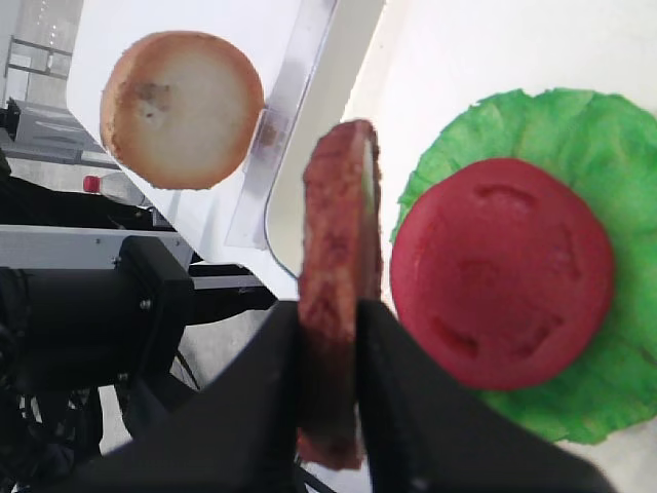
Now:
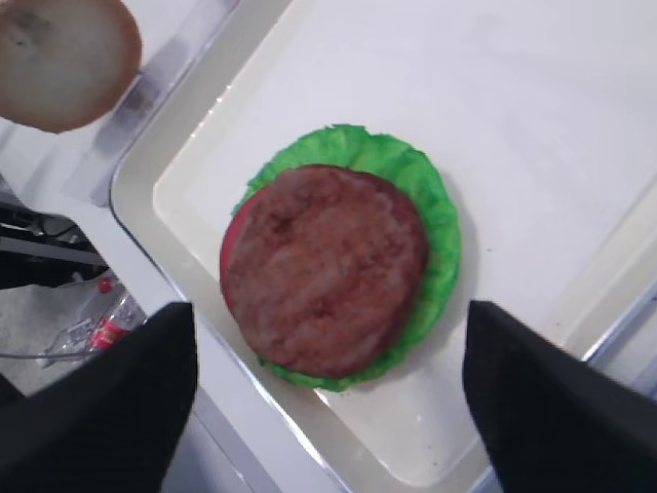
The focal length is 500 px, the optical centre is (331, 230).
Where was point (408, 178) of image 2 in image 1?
[606, 135]
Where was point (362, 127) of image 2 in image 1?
[519, 91]
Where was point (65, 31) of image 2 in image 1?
[186, 89]
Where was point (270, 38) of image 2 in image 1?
[384, 20]
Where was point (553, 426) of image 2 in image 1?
on the gripper
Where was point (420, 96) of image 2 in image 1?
[592, 20]
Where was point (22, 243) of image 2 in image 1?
[229, 279]
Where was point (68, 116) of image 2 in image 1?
[212, 170]
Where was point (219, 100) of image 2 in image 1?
[346, 108]
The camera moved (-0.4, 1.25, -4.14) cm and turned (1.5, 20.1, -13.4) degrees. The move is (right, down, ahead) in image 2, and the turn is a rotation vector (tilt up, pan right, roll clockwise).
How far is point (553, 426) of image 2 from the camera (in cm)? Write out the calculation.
Match in image 1: it moves with the camera, so can't triangulate
Depth ≈ 7.8 cm
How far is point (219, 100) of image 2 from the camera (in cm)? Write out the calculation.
Match in image 1: (346, 108)
Lens distortion: small
Corrected for the turn = (346, 108) rotated by (-1.5, -20.1, 13.4) degrees = (195, 103)
Disparity in x = 195 - 219 = -24 px
Pixels from centre = 195 - 331 = -136 px
Depth = (focal length × move right - pixels from centre × move ahead) / disparity = (500 × (-0.4) - (-136) × (-4.14)) / (-24) = (-200 - 563.04) / (-24) = -763.04 / (-24) = 31.8 cm
